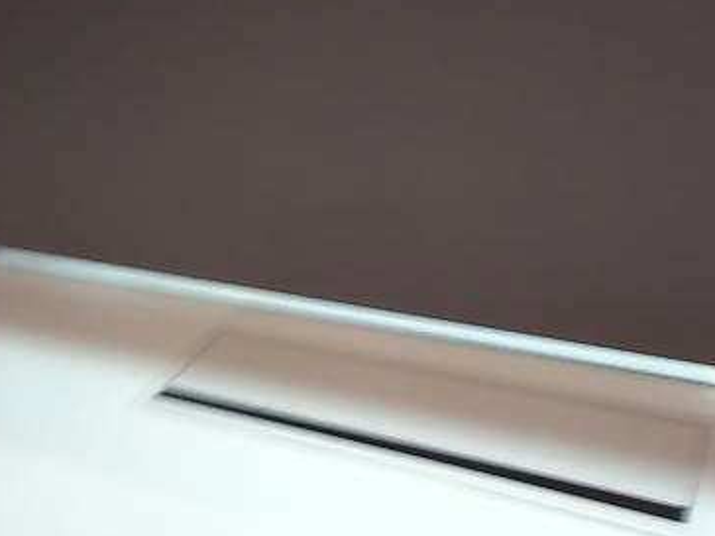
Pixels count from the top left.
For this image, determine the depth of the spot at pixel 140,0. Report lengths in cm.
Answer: Around 62.4 centimetres
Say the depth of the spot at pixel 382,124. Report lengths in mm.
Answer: Around 597 millimetres
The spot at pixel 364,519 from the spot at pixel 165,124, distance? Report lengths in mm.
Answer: Around 333 millimetres
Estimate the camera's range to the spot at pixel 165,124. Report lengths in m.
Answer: Around 0.678 metres
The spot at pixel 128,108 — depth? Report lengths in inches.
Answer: Around 26.9 inches
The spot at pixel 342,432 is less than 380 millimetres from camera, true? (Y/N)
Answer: N
